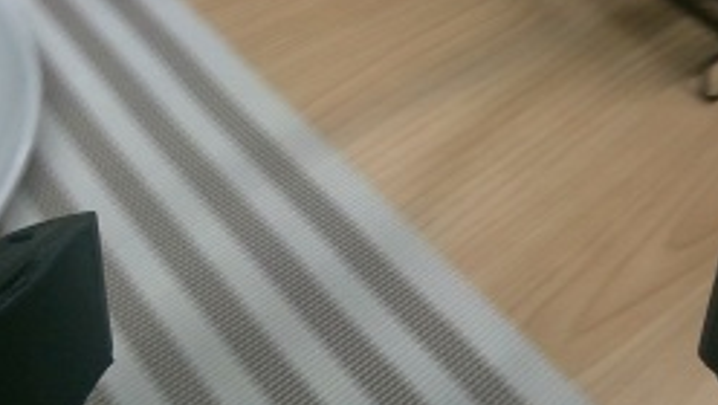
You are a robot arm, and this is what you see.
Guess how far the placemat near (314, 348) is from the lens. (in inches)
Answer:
Roughly 7.3 inches.
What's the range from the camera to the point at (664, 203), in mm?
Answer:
Roughly 224 millimeters.
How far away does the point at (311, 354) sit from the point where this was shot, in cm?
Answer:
Roughly 18.5 centimeters.
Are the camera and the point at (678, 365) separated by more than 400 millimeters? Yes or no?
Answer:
No.
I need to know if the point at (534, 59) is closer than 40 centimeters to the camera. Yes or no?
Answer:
Yes.
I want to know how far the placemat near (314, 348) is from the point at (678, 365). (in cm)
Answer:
Roughly 11.1 centimeters.
